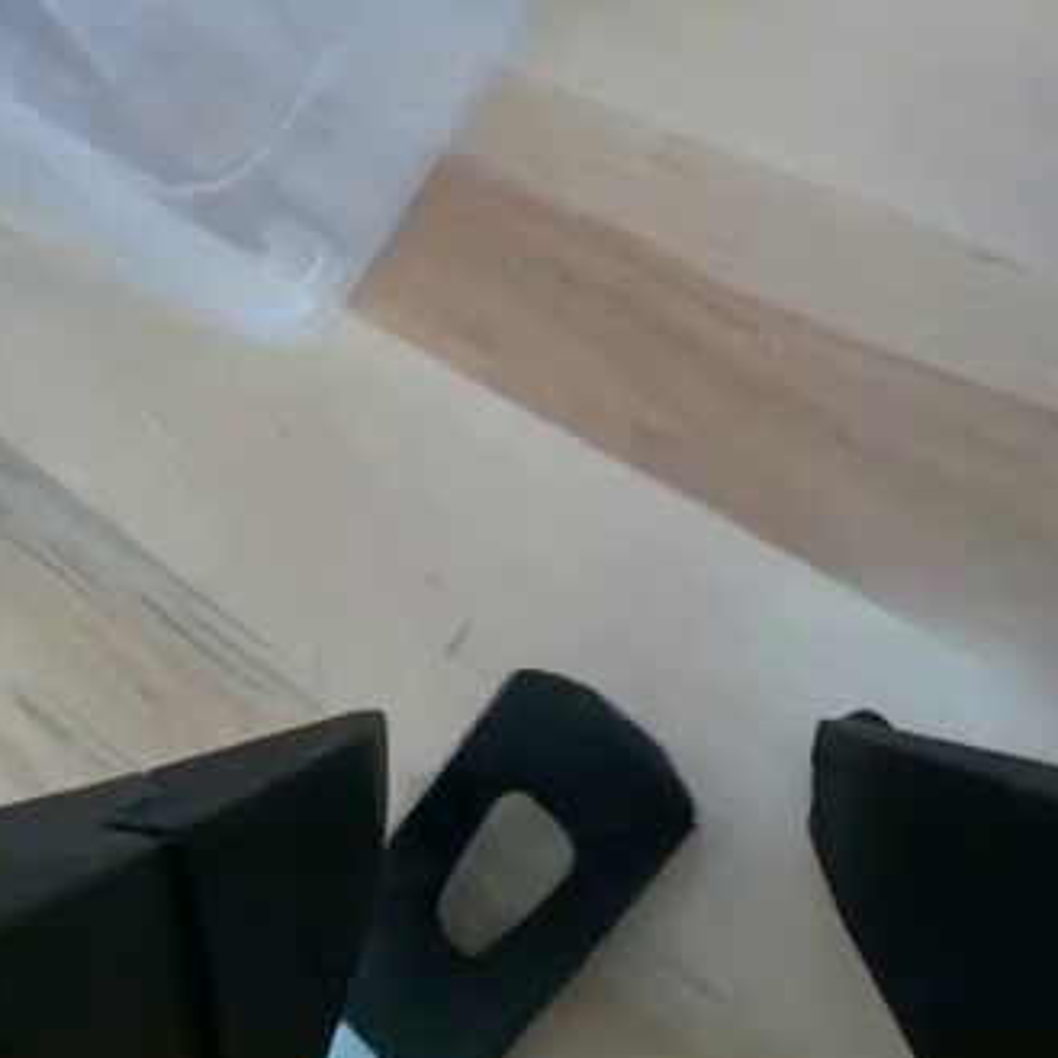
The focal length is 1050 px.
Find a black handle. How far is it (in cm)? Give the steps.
Position in the image: (487, 885)
Opposite edges: (370, 1050), (627, 720)
Span in pixels = √((627 − 370)² + (1050 − 720)²) = 418 px
Physical span ≈ 4.7 cm
Distance = focal length × physical span / span in pixels = 1050 × 4.7 / 418 = 11.8 cm
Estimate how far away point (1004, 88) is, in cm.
12.7
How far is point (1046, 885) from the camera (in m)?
0.07
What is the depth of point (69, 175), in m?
0.17
